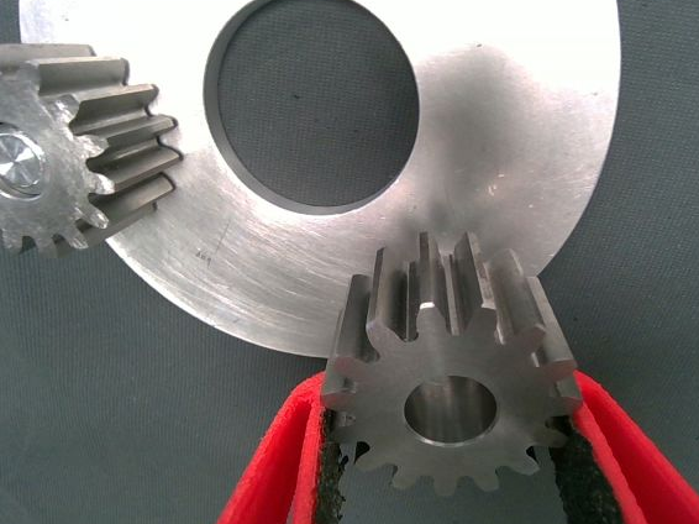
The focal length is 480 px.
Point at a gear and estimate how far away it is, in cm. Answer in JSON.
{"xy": [451, 366], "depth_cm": 7.4}
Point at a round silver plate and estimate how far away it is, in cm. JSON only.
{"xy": [511, 42], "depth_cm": 10.0}
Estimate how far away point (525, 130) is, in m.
0.107
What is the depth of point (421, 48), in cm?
10.2
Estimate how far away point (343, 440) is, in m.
0.081
